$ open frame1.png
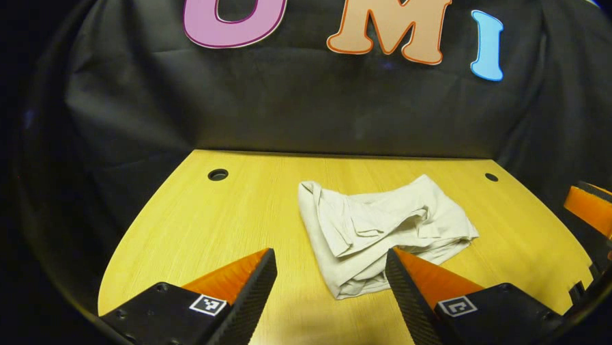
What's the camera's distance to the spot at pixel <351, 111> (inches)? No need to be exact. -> It's about 20 inches away.
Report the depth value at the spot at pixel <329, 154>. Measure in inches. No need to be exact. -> Depth: 24 inches.
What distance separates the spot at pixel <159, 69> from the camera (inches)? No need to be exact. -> It's roughly 16 inches from the lens.
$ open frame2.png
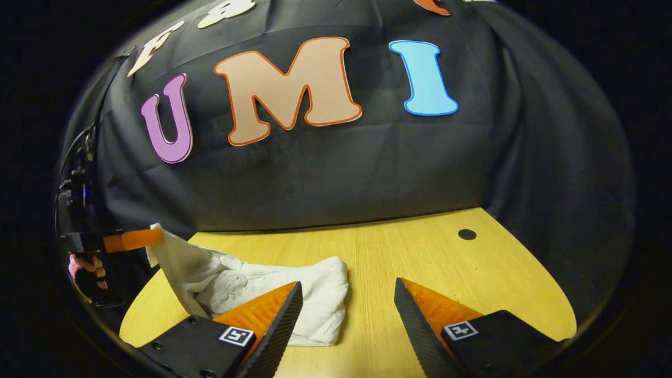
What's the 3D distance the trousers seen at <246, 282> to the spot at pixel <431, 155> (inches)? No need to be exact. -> They're about 23 inches apart.
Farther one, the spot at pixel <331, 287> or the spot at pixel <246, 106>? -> The spot at pixel <246, 106>, I'd say.
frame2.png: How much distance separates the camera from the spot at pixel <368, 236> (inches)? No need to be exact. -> That's 21 inches.
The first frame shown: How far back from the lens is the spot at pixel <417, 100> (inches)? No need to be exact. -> It's roughly 19 inches from the lens.
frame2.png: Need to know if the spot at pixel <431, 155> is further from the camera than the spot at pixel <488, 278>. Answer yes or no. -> yes
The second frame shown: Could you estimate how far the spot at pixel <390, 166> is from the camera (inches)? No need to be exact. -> I'd estimate 20 inches.
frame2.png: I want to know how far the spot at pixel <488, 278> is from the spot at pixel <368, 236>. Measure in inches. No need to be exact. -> Straight line: 14 inches.
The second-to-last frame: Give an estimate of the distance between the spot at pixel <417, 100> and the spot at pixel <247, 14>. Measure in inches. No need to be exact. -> About 19 inches.
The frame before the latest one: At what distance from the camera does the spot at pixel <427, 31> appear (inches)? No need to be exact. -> Approximately 14 inches.
